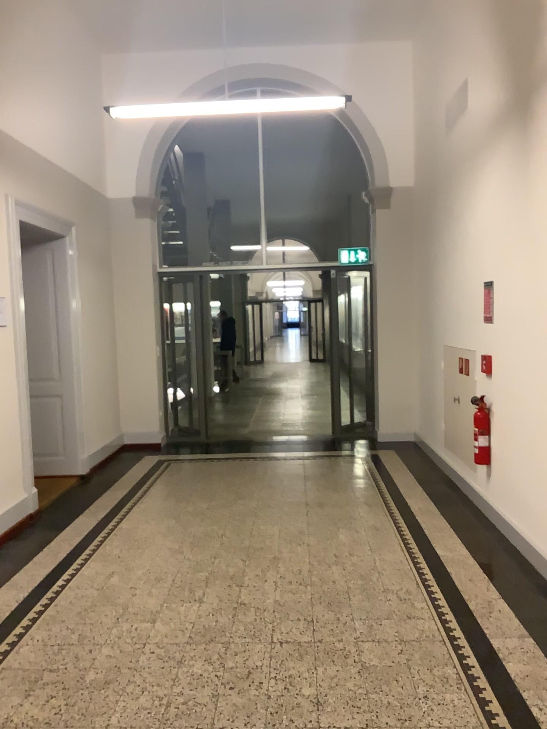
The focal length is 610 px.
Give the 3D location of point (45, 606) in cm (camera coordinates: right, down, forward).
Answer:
(-121, 133, 324)

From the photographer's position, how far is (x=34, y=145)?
4.78 m

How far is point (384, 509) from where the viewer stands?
4.68 meters

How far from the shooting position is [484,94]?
4176 mm

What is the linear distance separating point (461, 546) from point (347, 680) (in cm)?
165

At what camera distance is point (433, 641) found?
2803 mm

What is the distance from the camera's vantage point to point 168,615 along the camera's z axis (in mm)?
3119

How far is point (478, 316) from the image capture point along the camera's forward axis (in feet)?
14.9

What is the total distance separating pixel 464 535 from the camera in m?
4.10

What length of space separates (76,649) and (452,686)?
66.1 inches

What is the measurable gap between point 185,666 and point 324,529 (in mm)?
1793

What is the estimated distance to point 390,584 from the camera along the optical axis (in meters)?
3.41

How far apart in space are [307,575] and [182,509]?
156 centimetres

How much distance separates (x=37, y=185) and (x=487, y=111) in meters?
3.45

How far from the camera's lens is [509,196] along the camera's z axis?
3.97m

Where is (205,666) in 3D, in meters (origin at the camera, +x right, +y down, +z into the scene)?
(-0.29, 1.36, 2.67)

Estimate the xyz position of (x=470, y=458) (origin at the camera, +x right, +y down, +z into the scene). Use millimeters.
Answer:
(1556, 802, 4785)

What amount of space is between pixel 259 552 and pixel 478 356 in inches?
85.6
